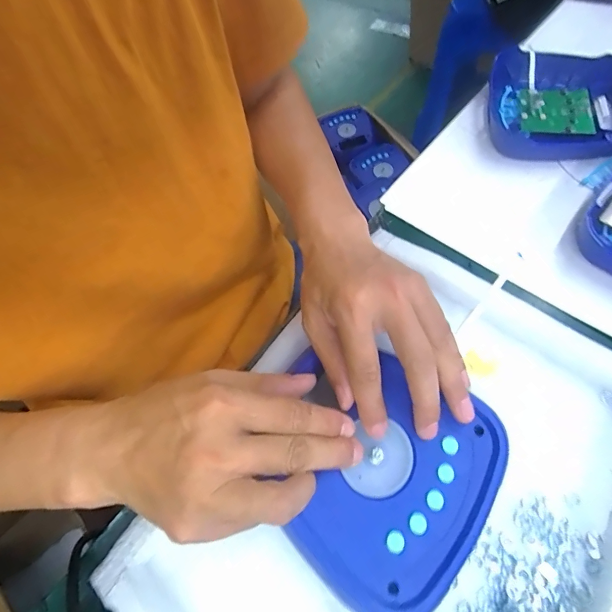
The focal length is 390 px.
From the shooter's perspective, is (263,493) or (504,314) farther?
(504,314)

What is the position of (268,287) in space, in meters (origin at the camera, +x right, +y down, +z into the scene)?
(-0.049, -0.026, 0.530)

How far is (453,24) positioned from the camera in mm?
967

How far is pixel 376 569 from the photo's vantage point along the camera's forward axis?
255 mm

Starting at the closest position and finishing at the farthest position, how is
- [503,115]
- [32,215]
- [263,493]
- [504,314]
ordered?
[263,493]
[32,215]
[504,314]
[503,115]

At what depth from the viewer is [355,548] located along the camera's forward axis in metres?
0.262

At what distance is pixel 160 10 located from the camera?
25.1 cm

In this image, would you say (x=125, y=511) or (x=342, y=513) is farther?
(x=125, y=511)

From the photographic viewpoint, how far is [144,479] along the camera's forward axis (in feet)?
0.804

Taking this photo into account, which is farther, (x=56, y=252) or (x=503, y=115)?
(x=503, y=115)

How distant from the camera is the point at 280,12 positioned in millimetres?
333

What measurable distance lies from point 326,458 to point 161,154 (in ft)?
0.811

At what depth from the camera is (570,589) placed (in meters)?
0.261

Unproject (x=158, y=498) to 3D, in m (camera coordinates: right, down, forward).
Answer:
(-0.084, 0.110, 0.240)

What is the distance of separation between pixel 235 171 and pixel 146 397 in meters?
0.218

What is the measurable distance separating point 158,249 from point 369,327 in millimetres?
193

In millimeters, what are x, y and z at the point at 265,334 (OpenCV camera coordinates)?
(-51, 36, 519)

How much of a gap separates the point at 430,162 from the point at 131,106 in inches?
15.16

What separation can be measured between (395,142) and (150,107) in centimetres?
90.1

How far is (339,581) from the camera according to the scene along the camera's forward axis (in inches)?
10.23

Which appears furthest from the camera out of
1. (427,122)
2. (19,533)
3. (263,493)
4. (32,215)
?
(427,122)

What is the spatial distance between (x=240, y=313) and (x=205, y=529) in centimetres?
29.3

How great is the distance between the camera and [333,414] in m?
0.275
